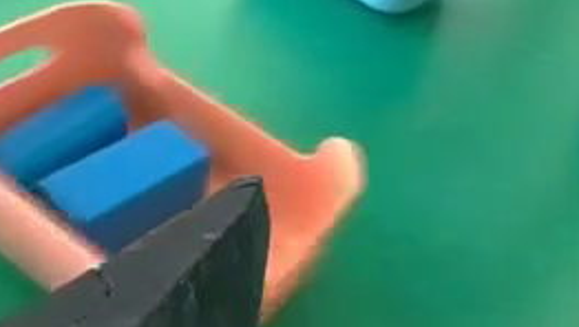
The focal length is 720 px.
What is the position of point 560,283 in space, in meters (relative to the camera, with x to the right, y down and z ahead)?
(0.124, 0.055, 0.323)

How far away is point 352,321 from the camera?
0.294 metres

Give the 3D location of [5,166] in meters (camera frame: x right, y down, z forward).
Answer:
(-0.107, 0.000, 0.288)

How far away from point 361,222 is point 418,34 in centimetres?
17.1

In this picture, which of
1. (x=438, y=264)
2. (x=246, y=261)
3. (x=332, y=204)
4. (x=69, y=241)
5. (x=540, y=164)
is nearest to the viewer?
(x=246, y=261)

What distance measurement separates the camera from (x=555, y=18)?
1.633 feet

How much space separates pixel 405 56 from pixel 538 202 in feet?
0.413

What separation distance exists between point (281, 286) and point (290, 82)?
167mm

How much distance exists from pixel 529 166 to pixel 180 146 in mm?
189

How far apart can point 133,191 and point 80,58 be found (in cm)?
7.9

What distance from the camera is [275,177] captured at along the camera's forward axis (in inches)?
12.13

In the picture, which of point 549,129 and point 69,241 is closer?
point 69,241

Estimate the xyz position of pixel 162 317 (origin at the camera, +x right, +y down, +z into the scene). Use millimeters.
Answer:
(-12, 14, 71)

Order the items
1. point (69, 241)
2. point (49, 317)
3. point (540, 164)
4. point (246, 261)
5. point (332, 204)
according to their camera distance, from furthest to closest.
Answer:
point (540, 164), point (332, 204), point (69, 241), point (246, 261), point (49, 317)

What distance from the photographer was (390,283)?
31.0 centimetres

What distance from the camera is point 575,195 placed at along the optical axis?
1.201 feet

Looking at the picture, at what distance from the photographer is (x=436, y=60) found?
0.436 metres

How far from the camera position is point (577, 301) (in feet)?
1.040

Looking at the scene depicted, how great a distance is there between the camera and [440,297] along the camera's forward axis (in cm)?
30.9

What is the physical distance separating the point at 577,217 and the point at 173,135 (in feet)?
0.671

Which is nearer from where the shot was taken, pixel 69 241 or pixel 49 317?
pixel 49 317

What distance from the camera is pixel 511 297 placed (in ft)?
1.032

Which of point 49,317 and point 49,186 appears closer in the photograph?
point 49,317
